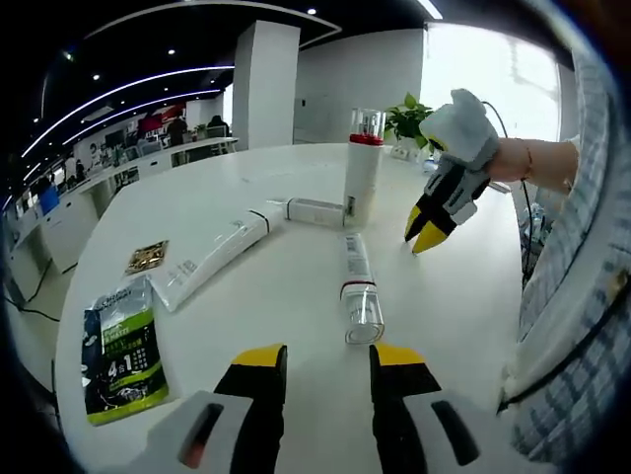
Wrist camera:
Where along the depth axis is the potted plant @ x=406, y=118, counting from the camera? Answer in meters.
The potted plant @ x=406, y=118 sits about 0.858 meters away.
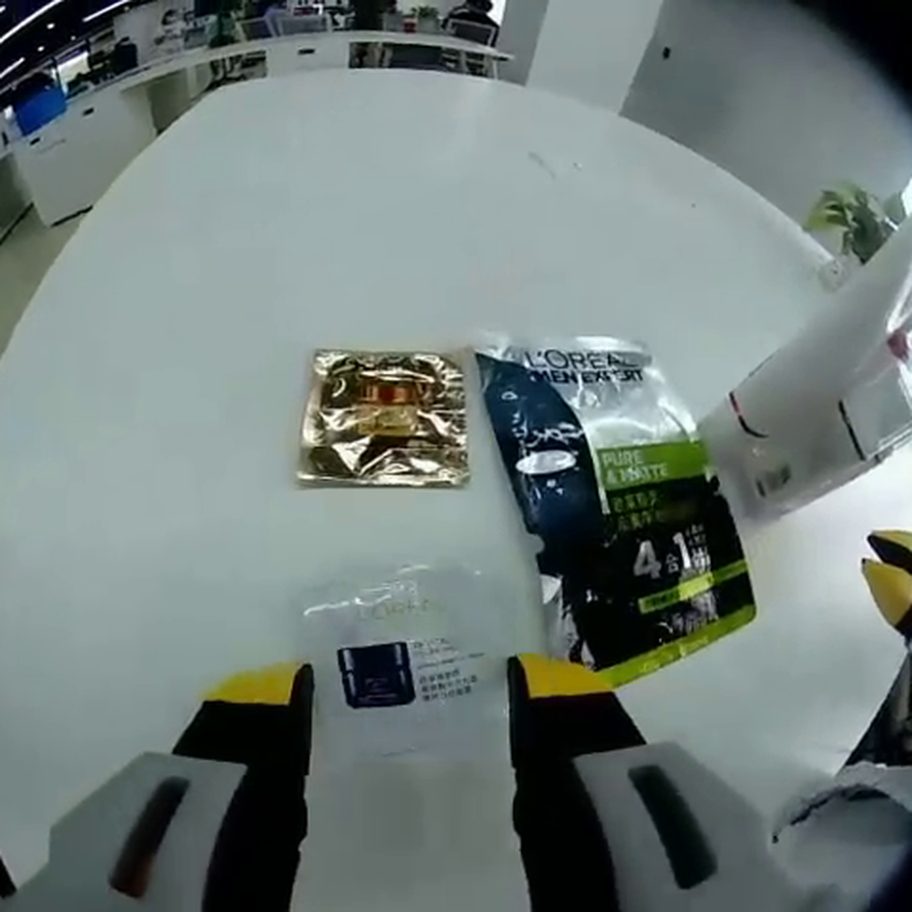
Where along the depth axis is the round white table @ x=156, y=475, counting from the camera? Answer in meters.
The round white table @ x=156, y=475 sits about 0.140 meters away.
